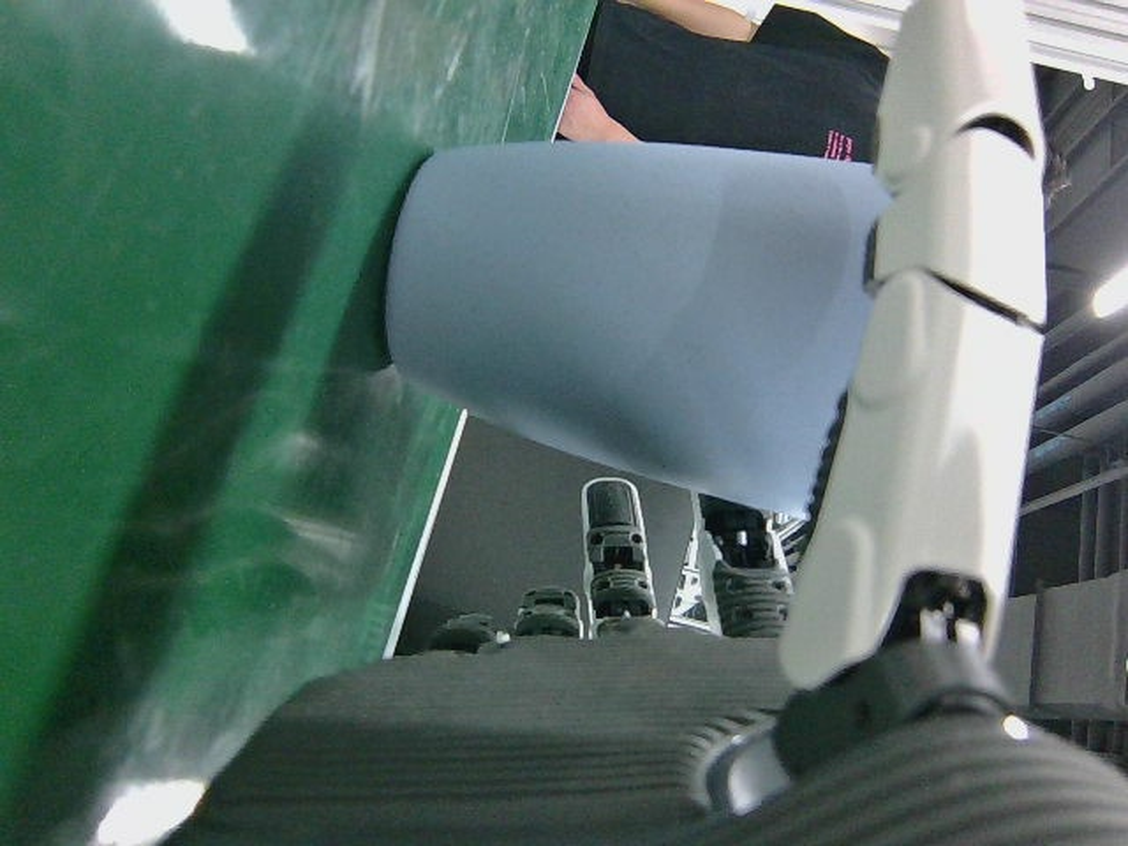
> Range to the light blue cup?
About 0.117 m.
